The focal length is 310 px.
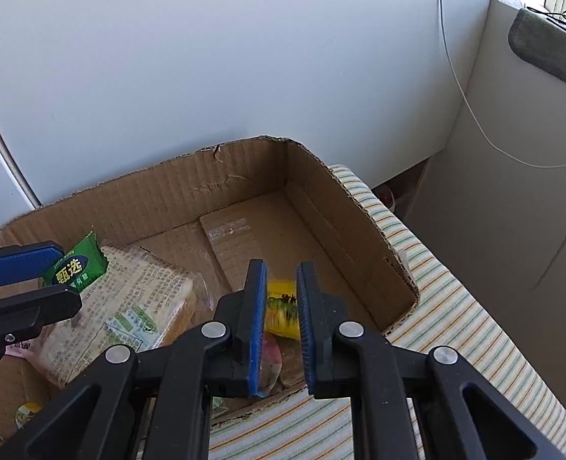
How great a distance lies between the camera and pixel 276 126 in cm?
27.4

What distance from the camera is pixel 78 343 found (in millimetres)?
146

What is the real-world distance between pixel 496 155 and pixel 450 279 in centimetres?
35.6

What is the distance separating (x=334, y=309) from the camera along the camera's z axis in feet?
0.31

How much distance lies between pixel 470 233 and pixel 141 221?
1.943 feet

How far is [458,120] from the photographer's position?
482mm

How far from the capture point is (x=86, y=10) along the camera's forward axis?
11.8 cm

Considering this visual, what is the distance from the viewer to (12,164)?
0.15m

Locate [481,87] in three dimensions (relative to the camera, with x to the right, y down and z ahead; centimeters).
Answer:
(34.1, -23.0, 40.4)

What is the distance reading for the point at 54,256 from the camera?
0.394 ft

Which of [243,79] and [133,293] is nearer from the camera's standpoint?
[133,293]

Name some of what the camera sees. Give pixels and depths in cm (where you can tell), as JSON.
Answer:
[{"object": "open cardboard box", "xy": [351, 216], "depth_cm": 19.9}, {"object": "yellow candy", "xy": [282, 311]}, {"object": "white curved panel", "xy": [200, 25], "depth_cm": 16.8}, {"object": "green snack packet", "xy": [74, 271], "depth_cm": 11.6}, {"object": "cloth", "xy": [450, 286], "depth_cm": 22.1}]

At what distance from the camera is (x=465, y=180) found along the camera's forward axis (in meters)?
0.52

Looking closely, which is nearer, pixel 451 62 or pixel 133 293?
pixel 133 293

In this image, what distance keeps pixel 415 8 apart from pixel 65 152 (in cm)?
36.2

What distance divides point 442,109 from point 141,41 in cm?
45.5

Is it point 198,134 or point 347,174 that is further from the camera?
point 347,174

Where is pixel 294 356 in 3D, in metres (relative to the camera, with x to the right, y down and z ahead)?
(0.007, 0.082, 0.188)
